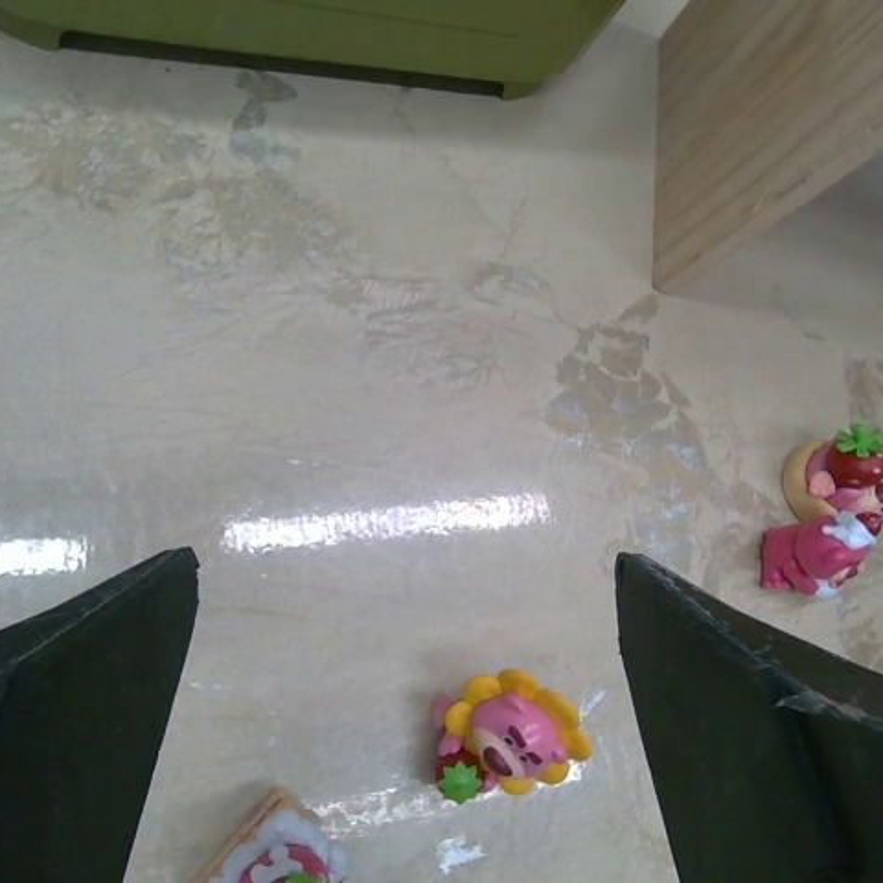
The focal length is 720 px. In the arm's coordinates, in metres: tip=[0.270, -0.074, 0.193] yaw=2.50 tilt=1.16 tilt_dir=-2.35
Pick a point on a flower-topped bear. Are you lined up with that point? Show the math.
Flower-topped bear: pixel (514, 736)
Spot straight below the gripper: (286, 618)
Gap right in the image ≈ 0.084 m
Gap up in the image ≈ -0.047 m
Image right, in the arm's axes = (cos(yaw), sin(yaw)) = (cos(2.50), sin(2.50)) = (-0.801, 0.598)
Image up, in the arm's axes = (-sin(yaw), cos(yaw)) = (-0.598, -0.801)
Move = gap right * image right + gap up * image up = 0.084 * (-0.801, 0.598) + (-0.047) * (-0.598, -0.801) = (-0.039, 0.088) m
Target = tip + move = (0.270, -0.074) + (-0.039, 0.088) = (0.231, 0.014) m
Distance to move = sqrt((-0.039)^2 + 0.088^2) = 0.096 m
Lined up (within 0.02 m)? 0.096 >= 0.02, so no
